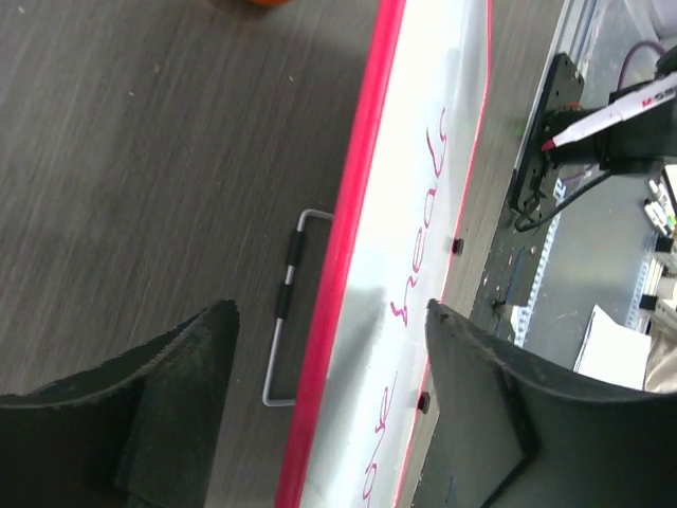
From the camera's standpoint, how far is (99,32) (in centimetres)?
22.2

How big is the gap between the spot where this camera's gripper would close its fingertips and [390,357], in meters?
0.05

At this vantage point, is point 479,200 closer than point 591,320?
Yes

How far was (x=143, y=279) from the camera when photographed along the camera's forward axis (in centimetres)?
25.3

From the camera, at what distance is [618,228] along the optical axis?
673 millimetres

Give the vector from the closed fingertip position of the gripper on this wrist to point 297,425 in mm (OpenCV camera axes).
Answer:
(-7, 23, -49)

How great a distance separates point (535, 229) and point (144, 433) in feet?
1.71

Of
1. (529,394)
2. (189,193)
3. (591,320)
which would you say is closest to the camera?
(529,394)

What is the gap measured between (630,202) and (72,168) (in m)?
0.79

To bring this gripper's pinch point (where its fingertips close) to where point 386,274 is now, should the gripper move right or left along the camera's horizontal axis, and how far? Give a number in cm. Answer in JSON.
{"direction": "right", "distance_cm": 2.1}

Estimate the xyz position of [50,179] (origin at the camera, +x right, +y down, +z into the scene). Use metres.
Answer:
(-0.154, -0.041, 0.218)

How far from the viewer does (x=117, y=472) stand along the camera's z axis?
0.215ft

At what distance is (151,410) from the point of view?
76 mm

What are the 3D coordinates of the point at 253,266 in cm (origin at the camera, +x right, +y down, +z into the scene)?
(-6.1, 0.7, 29.5)

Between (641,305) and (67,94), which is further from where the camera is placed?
(641,305)

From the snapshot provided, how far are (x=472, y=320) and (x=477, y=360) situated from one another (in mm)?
392

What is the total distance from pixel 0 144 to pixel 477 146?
0.39 m

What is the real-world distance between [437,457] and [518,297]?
21.2 cm

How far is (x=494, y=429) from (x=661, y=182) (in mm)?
884

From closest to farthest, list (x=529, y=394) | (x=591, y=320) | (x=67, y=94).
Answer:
(x=529, y=394) < (x=67, y=94) < (x=591, y=320)

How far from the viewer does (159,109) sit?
0.24m

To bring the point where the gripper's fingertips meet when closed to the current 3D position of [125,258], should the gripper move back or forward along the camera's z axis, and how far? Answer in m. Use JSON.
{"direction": "forward", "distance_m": 0.096}

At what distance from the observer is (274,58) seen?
0.28 metres

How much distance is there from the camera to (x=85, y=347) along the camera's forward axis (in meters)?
0.24

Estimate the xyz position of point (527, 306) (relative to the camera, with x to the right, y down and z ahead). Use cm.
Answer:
(24.1, 6.4, 53.0)

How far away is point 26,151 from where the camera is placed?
8.29 inches

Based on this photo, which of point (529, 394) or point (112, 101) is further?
point (112, 101)
